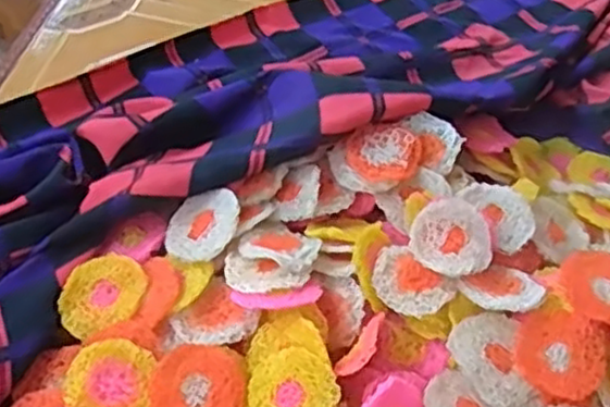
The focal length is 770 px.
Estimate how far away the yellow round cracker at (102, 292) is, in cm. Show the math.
Opposite edges: (59, 315), (144, 271)
Real size ≈ 7.5 cm
Apparent size = sqrt((144 - 59)^2 + (315 - 271)^2) = 96 px
Distance = focal length * real size / apparent size = 770 * 7.5 / 96 = 60.2 cm
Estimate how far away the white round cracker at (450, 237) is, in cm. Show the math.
Opposite edges: (409, 237), (491, 237)
Real size ≈ 6.4 cm
Apparent size = 491 - 409 = 82 px
Distance = focal length * real size / apparent size = 770 * 6.4 / 82 = 60.1 cm
